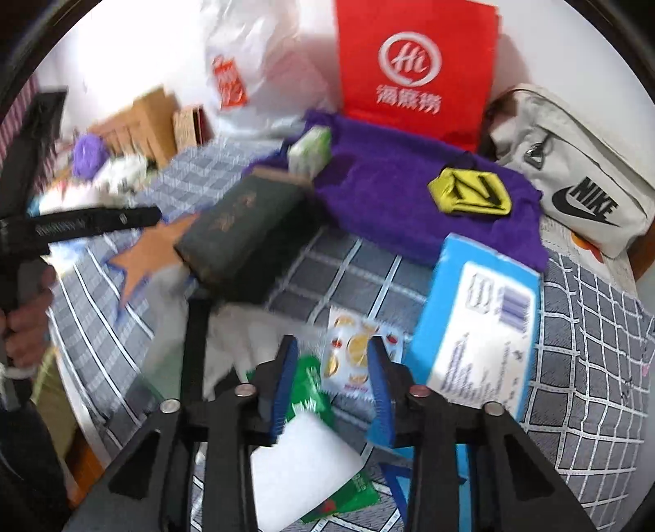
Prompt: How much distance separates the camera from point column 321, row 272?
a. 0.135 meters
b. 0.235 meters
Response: b

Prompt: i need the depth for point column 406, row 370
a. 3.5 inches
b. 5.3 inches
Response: a

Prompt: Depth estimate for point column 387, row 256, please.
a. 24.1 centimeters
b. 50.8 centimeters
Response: a

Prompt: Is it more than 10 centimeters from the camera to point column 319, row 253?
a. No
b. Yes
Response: b

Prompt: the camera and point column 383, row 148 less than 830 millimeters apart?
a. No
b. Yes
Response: b

